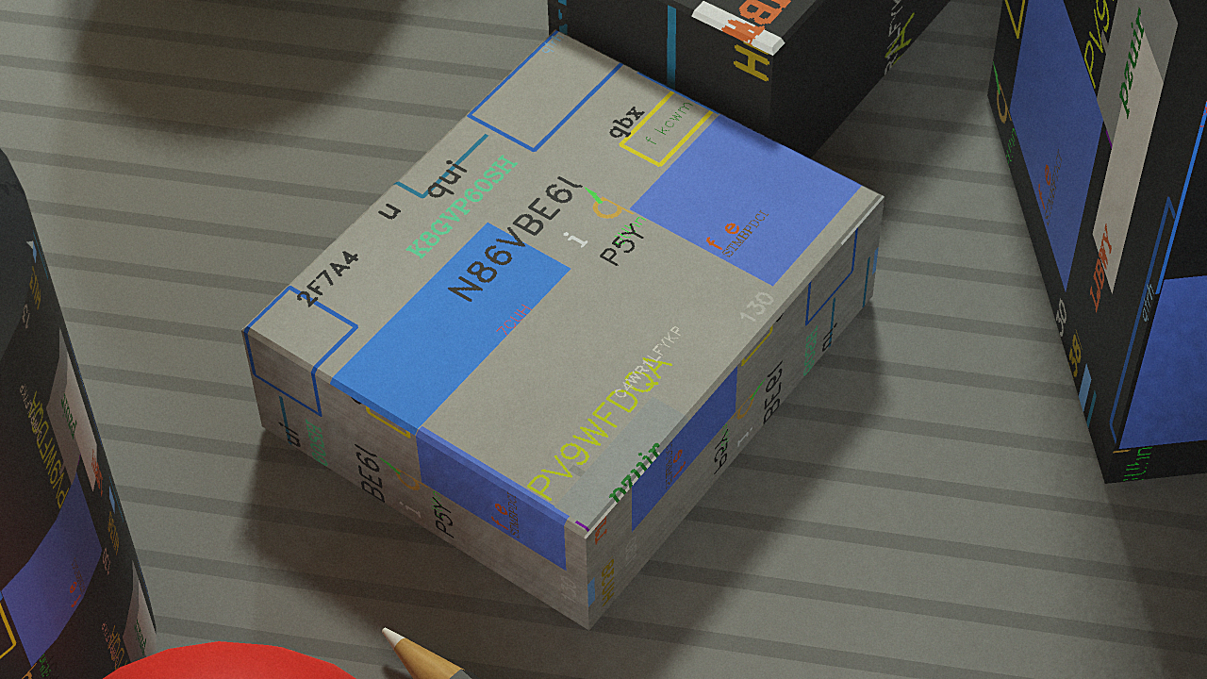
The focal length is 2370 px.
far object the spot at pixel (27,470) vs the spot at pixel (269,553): The spot at pixel (269,553).
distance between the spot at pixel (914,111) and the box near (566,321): 0.10m.
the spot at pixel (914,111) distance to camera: 0.45m.
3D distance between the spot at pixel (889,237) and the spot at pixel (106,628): 0.16m.
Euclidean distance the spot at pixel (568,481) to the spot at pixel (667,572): 0.03m.
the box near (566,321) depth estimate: 0.38m.
